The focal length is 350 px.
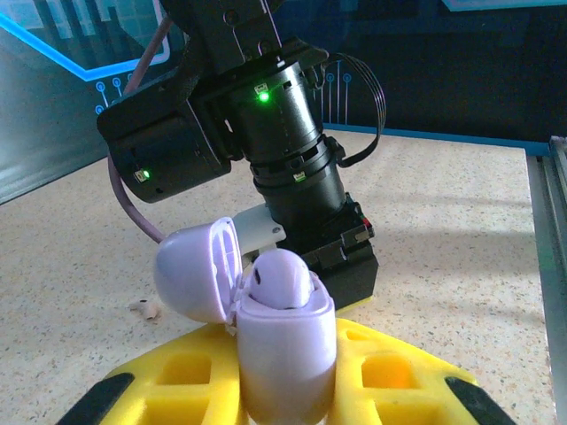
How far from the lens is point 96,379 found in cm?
26.3

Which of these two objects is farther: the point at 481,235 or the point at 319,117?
the point at 481,235

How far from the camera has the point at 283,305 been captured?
2.51 inches

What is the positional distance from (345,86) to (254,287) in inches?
27.73

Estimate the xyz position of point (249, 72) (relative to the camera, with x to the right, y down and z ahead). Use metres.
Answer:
(-0.019, -0.077, 0.190)

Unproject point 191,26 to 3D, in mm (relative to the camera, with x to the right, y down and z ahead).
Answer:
(-45, -91, 167)

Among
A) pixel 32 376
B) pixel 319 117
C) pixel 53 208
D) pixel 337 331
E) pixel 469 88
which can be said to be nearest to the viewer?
pixel 337 331

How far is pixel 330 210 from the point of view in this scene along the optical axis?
0.779ft

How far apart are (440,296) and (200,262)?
296mm

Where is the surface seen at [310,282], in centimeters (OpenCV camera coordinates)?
(0.6, 1.4, 7.0)

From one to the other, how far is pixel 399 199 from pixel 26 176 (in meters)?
0.584

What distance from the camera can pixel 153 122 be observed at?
19.9 cm

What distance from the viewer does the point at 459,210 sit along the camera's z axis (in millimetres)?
417

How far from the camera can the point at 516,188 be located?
0.450 metres

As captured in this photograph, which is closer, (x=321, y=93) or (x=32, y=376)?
(x=32, y=376)

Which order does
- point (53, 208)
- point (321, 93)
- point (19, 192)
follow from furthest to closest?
1. point (321, 93)
2. point (19, 192)
3. point (53, 208)

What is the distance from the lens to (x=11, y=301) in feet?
1.130

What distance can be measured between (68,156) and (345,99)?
1.776 feet

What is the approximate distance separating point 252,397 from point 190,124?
165 mm

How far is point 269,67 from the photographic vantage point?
0.624 ft

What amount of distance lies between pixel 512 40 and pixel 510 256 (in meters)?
0.397

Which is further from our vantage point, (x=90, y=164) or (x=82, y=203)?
(x=90, y=164)

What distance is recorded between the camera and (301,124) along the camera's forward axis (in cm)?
20.7
